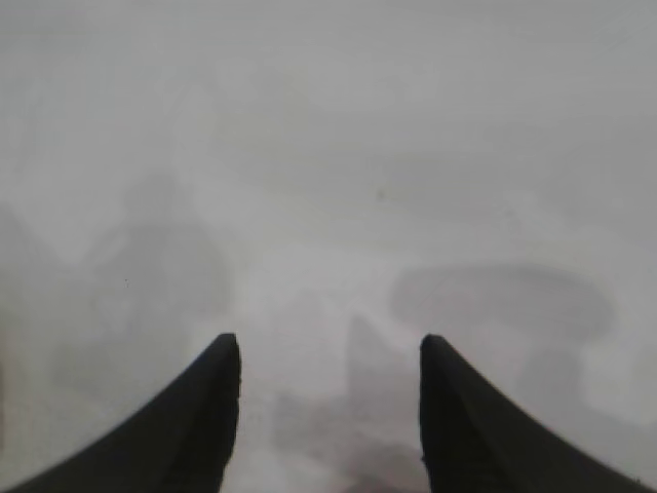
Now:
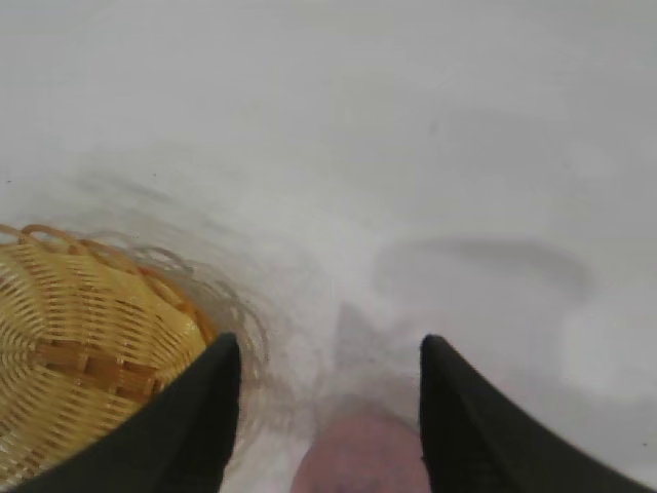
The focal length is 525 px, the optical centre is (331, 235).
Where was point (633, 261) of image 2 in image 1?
[591, 295]
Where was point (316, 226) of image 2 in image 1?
[287, 305]
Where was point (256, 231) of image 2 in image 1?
[230, 319]
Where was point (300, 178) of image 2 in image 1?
[265, 261]
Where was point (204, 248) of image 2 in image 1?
[182, 343]
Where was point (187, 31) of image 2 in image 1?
[143, 139]
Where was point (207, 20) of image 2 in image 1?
[161, 126]
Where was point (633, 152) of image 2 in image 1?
[571, 191]
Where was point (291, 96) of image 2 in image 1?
[246, 184]
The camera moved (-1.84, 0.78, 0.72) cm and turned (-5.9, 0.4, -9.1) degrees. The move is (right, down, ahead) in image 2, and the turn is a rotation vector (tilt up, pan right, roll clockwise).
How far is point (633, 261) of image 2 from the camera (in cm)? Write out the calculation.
In image 1: (591, 295)
Lens distortion: small
Corrected for the turn = (591, 295) rotated by (5.9, -0.4, 9.1) degrees = (575, 280)
Disparity in x = 575 − 633 = -58 px
Pixels from centre = 575 − 331 = 244 px
Depth = (focal length × move right − pixels from centre × move ahead) ÷ disparity = (525 × (-1.84) − 244 × 0.72) ÷ (-58) = (-966 − 175.68) ÷ (-58) = -1141.68 ÷ (-58) = 19.7 cm
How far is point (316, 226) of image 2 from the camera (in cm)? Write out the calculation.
In image 1: (287, 305)
Lens distortion: small
Corrected for the turn = (287, 305) rotated by (5.9, -0.4, 9.1) degrees = (277, 243)
Disparity in x = 277 − 316 = -39 px
Pixels from centre = 277 − 331 = -54 px
Depth = (focal length × move right − pixels from centre × move ahead) ÷ disparity = (525 × (-1.84) − (-54) × 0.72) ÷ (-39) = (-966 − (-38.88)) ÷ (-39) = -927.12 ÷ (-39) = 23.8 cm
